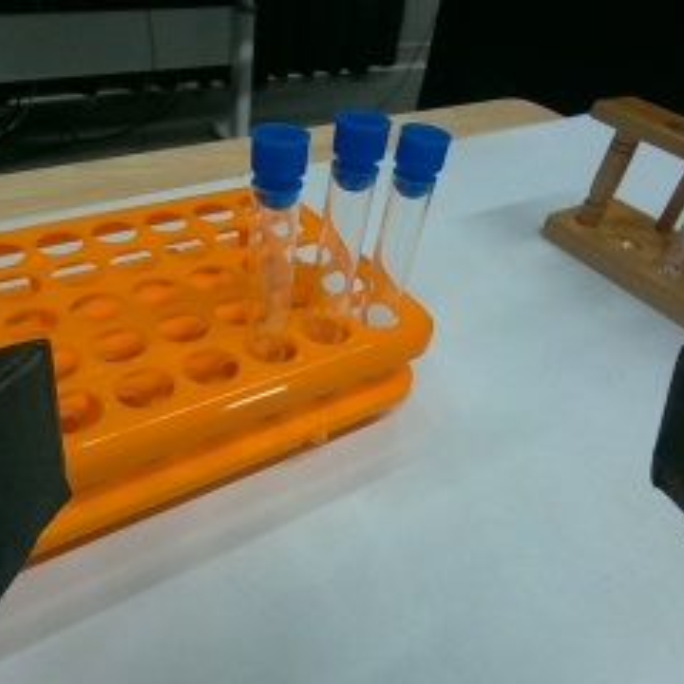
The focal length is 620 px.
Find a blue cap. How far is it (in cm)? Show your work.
Pixel: (280, 138)
Opposite edges: (280, 123), (280, 206)
Apparent span = 206 - 123 = 83 px
Physical span ≈ 2.2 cm
Distance from the camera = focal length · physical span / apparent span = 620 · 2.2 / 83 = 16.4 cm
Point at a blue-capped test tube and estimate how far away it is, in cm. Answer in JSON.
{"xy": [360, 123], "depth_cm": 17.5}
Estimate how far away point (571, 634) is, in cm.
19.5
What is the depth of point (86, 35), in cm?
153.7
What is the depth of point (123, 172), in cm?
44.0
